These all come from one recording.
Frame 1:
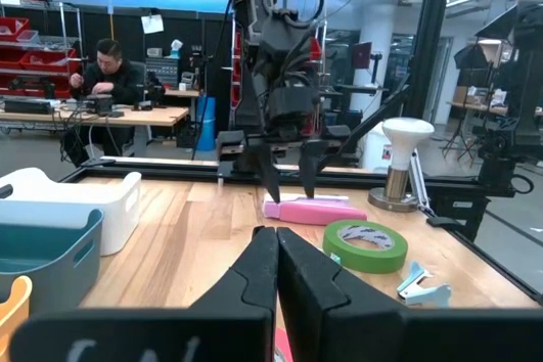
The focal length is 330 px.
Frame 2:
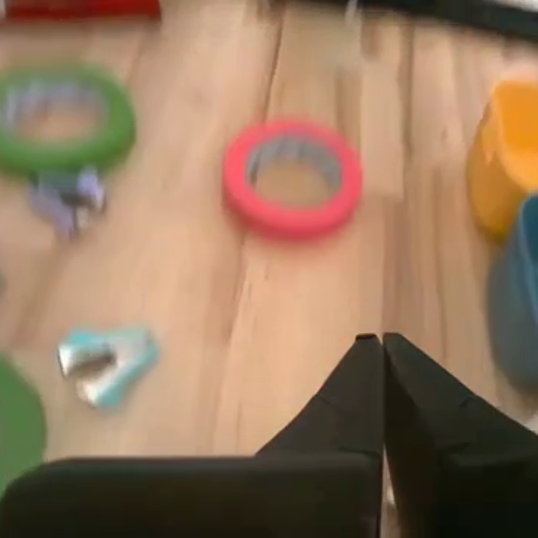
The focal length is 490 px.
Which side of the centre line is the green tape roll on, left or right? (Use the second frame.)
Left
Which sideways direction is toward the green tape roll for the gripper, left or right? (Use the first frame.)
Right
